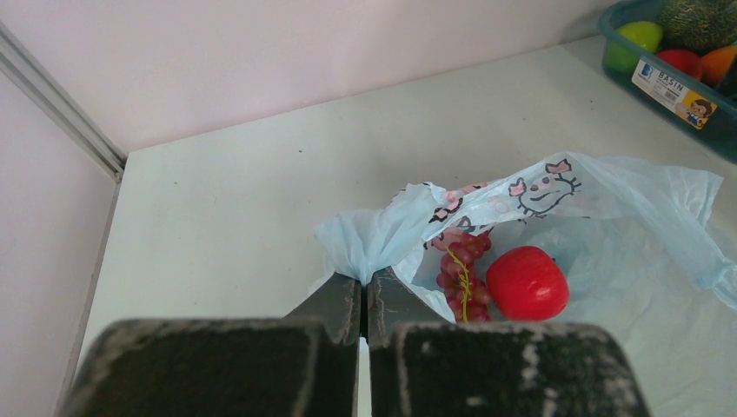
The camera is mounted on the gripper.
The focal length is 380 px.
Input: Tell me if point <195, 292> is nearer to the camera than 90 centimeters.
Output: yes
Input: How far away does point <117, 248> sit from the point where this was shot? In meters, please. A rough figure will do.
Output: The depth is 0.54 meters.
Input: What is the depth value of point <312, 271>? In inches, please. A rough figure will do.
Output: Roughly 19 inches.
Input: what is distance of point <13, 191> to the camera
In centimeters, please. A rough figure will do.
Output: Point <13, 191> sits about 48 centimeters away.
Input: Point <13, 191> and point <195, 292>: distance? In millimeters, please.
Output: 269 millimeters or so.
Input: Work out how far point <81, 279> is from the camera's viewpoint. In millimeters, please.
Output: Depth: 541 millimeters.
